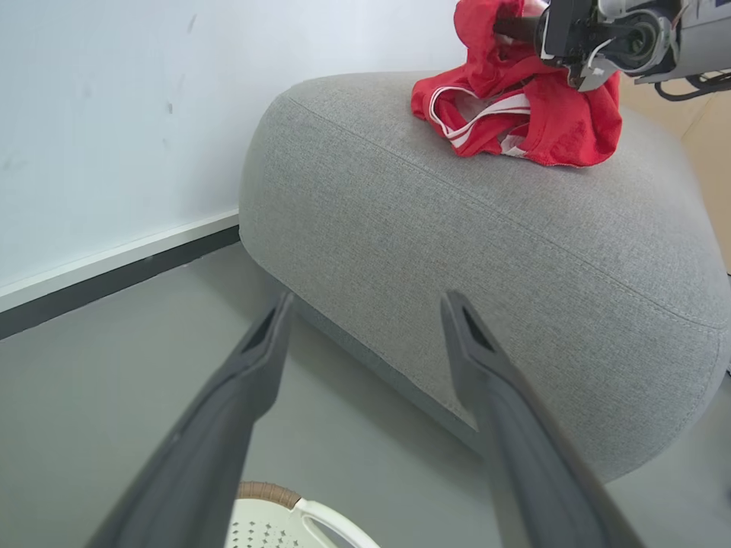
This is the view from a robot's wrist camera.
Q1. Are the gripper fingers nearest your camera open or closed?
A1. Open

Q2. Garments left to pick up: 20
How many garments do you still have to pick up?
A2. 20 garments

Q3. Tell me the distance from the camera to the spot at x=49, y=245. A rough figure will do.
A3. 421 mm

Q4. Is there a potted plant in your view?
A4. No, there is no potted plant in view.

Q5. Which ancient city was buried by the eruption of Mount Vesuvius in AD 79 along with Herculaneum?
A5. Pompeii was buried by that eruption along with Herculaneum.

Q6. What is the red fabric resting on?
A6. The red fabric is on top of the grey upholstered seat.

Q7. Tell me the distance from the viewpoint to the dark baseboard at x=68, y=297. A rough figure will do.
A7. 466 mm

